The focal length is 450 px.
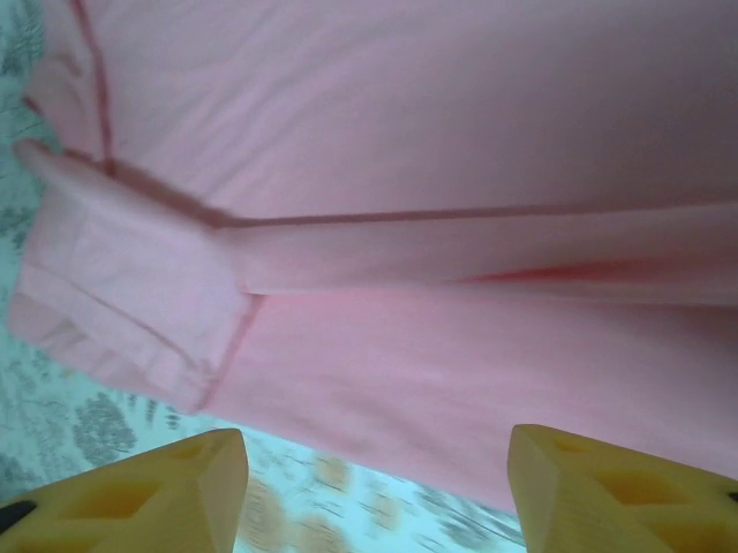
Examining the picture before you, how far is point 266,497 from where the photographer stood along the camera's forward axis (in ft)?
0.69

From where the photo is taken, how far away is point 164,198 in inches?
9.42

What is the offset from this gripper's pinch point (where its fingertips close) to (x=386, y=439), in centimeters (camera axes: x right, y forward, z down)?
(0.4, 8.0, 2.7)

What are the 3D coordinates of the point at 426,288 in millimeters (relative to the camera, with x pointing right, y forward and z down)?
(19, 161, 4)

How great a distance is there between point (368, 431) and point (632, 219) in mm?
119

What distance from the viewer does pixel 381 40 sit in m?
0.17

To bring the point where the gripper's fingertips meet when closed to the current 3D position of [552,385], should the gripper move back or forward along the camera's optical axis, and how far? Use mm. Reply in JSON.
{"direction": "forward", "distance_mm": 47}

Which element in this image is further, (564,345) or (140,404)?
(140,404)

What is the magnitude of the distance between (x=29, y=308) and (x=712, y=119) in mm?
364

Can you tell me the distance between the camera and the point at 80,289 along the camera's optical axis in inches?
10.61

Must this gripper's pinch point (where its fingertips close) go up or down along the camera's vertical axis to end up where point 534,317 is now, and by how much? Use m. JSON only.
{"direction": "up", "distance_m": 0.023}

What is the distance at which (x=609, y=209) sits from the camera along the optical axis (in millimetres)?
129

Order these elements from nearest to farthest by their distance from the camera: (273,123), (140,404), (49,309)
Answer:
1. (273,123)
2. (140,404)
3. (49,309)

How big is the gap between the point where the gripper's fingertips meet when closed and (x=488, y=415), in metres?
0.07

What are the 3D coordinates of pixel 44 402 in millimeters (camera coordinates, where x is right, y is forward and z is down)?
(-242, 329, 94)

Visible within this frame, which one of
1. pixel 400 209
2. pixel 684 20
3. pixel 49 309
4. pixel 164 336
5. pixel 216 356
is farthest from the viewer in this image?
pixel 49 309

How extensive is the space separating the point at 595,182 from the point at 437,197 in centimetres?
5.0

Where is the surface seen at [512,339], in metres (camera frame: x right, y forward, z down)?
(0.045, 0.146, 0.020)

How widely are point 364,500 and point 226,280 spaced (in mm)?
116

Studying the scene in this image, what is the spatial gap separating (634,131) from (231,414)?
7.97 inches

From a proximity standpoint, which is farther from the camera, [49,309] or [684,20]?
[49,309]

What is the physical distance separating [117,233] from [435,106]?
193 millimetres

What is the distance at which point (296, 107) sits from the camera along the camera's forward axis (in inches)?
7.40

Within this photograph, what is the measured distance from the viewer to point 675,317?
4.81 inches

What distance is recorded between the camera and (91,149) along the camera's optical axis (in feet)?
0.86

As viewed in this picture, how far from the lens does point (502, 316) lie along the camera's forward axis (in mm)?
147
